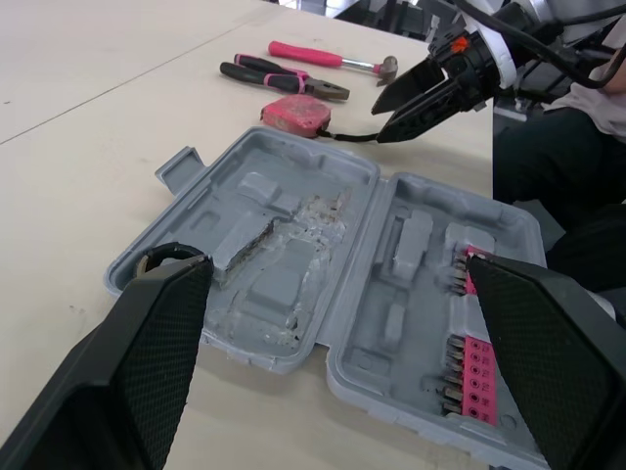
Q: Does pixel 408,263 lie farther from the camera than pixel 462,371? (yes/no)
A: Yes.
Q: What's the camera depth reading for pixel 564,342? [mm] Leave out the unit.
A: 65
Q: Which is at less depth: pixel 551,422 or pixel 283,450?
A: pixel 551,422
Q: Measure pixel 564,342 to pixel 265,391, straight line. [mm] Leave out the unit.
A: 154
Q: Tell me the distance from the viewpoint to pixel 351,446. [mm] Leave out the unit.
A: 178
Q: Say how far pixel 462,371 is from pixel 351,446. [mm] Leave out the unit.
A: 69
